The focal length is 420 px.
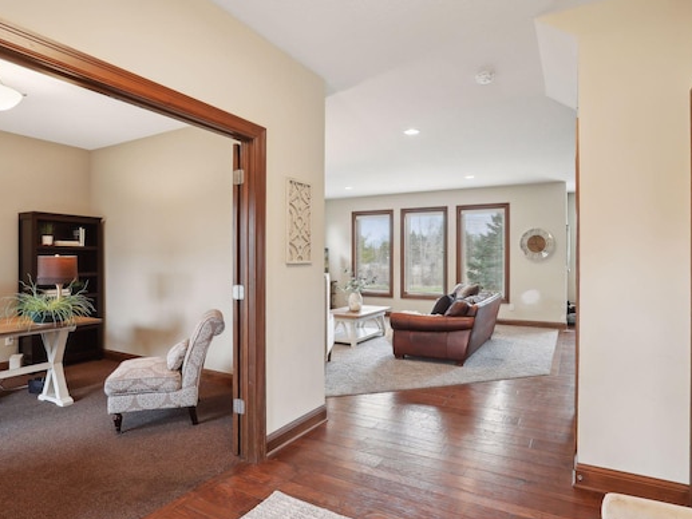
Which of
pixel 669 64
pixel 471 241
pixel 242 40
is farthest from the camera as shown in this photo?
pixel 471 241

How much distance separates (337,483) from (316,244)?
1.64 meters

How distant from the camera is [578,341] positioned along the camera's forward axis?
2359mm

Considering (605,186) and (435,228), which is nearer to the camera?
(605,186)

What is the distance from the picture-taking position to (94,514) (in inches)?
83.5

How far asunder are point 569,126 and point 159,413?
194 inches

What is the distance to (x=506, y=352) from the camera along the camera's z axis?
18.8ft

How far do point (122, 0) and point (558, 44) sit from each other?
244cm

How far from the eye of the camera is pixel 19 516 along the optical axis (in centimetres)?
211

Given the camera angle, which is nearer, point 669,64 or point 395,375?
point 669,64

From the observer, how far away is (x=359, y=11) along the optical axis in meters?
2.38

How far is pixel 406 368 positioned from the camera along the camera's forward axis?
493 centimetres

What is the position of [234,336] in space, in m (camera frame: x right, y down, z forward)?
(-0.72, 0.50, 2.72)

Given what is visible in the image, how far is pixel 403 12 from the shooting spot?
2.39m

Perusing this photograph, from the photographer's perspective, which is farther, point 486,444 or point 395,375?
point 395,375

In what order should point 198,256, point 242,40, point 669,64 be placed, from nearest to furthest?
point 669,64 < point 242,40 < point 198,256

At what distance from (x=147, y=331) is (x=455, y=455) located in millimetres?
3848

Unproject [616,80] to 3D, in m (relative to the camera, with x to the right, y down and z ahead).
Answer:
(1.46, -0.96, 2.23)

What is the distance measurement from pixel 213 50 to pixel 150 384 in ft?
7.82

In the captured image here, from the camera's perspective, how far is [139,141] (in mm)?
5024

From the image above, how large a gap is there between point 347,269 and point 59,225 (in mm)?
5889

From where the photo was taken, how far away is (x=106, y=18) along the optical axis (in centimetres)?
184

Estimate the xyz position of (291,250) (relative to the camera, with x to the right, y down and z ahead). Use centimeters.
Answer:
(-38, -6, 291)
